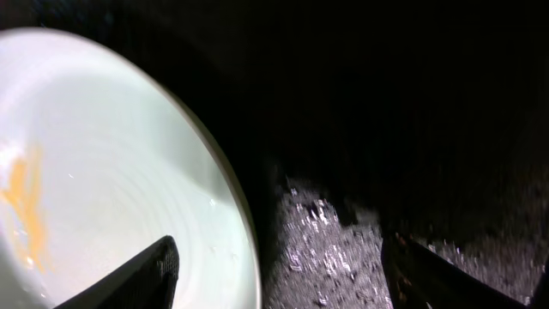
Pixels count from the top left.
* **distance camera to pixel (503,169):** 3.4 in
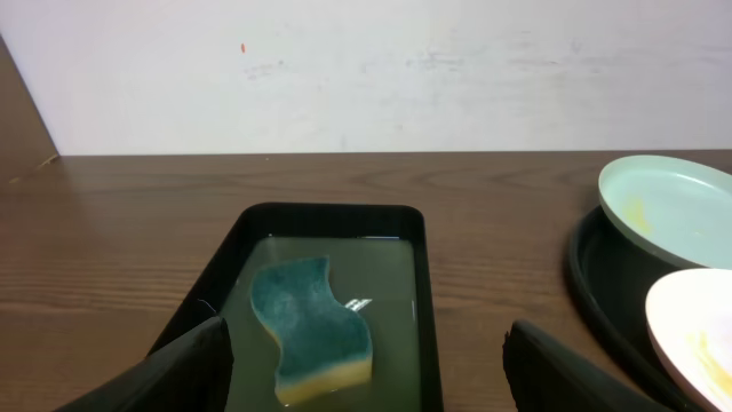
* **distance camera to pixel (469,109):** 22.0 in
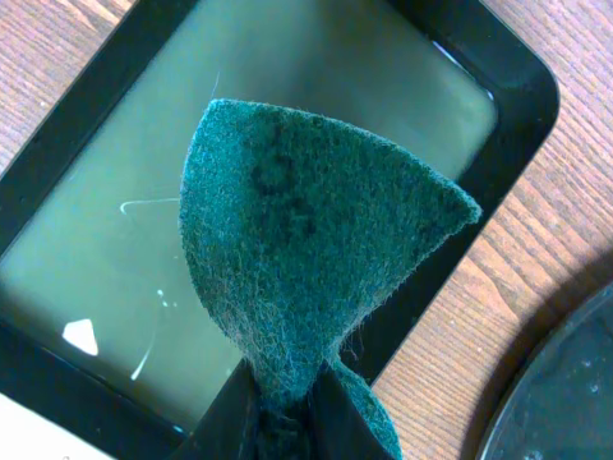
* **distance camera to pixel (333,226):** 3.0 in
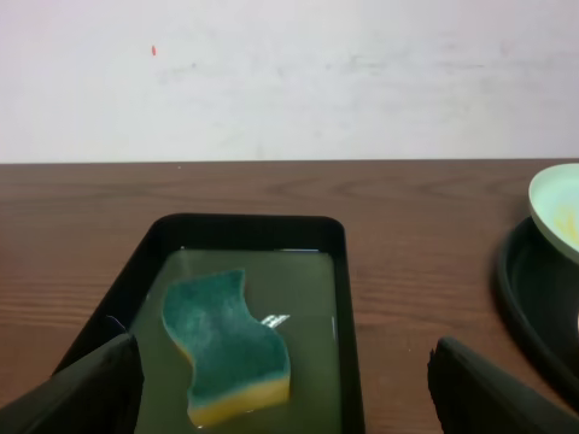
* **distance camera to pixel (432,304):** 13.3 in
